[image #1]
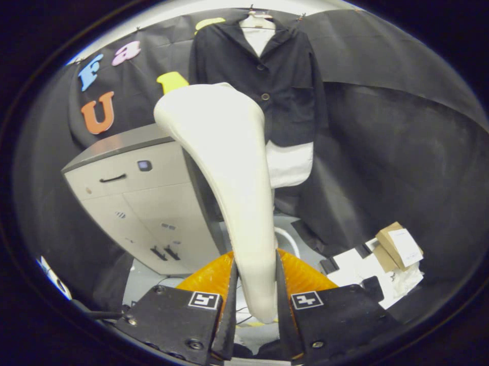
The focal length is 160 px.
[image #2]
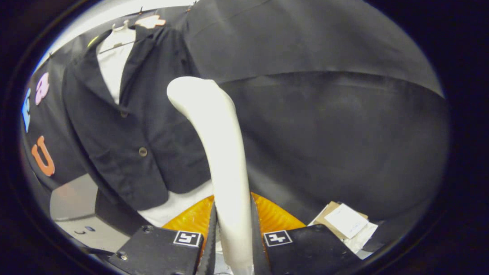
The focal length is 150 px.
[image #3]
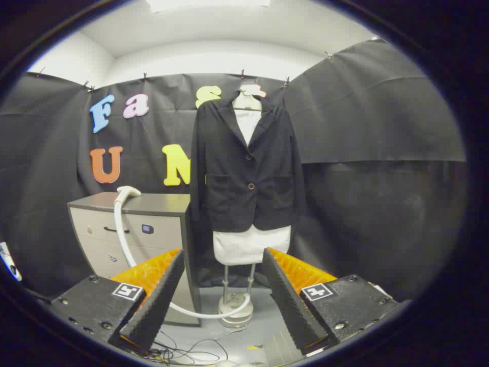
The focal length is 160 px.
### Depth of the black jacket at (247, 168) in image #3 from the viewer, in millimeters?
Approximately 634 millimetres.

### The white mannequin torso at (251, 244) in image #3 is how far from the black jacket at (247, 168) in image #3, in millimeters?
Estimated: 354 millimetres.

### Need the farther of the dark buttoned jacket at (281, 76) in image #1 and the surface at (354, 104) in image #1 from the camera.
Looks like the surface at (354, 104) in image #1.

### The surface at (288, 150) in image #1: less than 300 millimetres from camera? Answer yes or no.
No.

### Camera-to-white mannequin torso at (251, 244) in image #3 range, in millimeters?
About 634 millimetres.

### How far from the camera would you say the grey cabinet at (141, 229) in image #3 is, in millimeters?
That's 453 millimetres.

